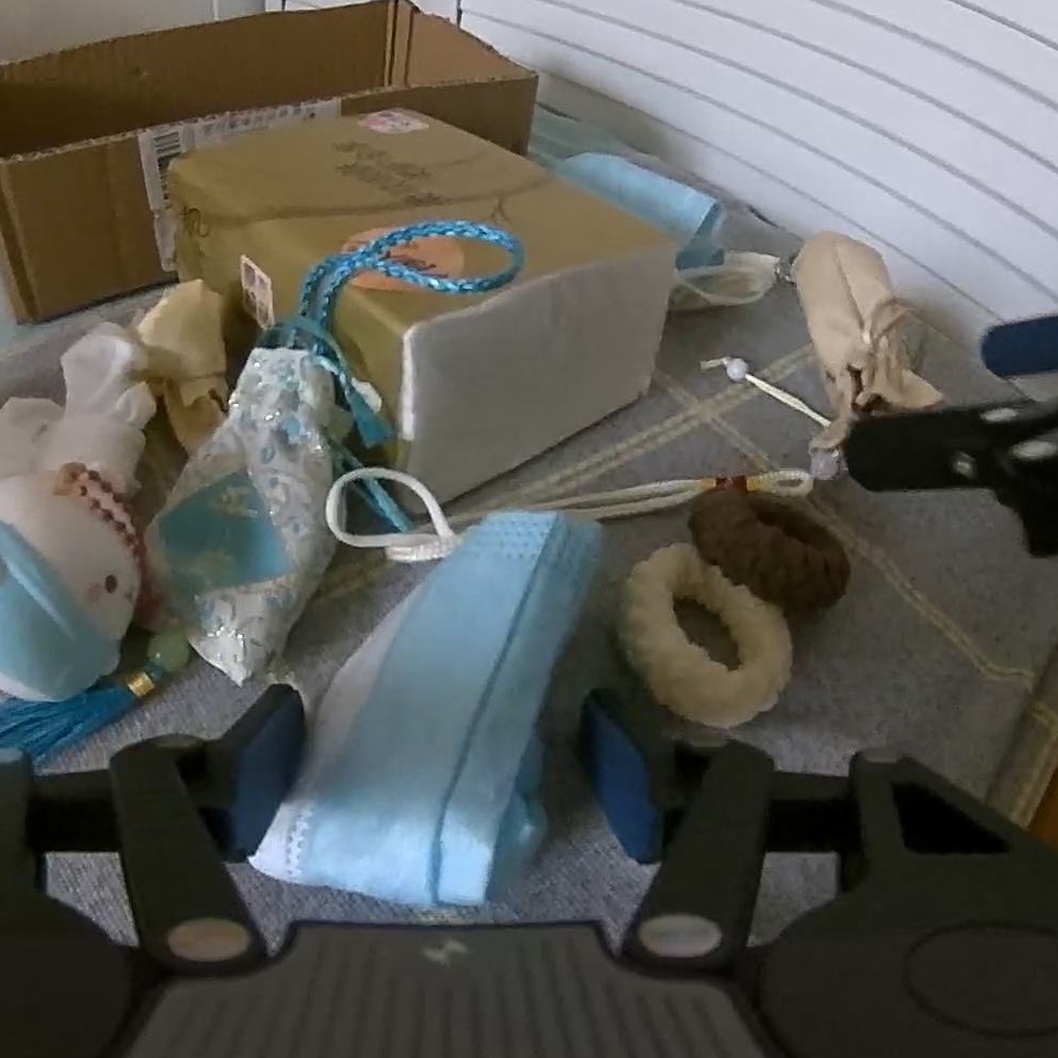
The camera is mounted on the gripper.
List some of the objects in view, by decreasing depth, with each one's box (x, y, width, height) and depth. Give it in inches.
- beige drawstring pouch: [134, 279, 95, 174]; 8.1 in
- beige drawstring pouch: [793, 232, 149, 217]; 7.9 in
- cardboard box: [174, 110, 503, 387]; 7.4 in
- brown hair tie: [690, 487, 161, 125]; 6.8 in
- cream hair tie: [618, 542, 174, 187]; 6.4 in

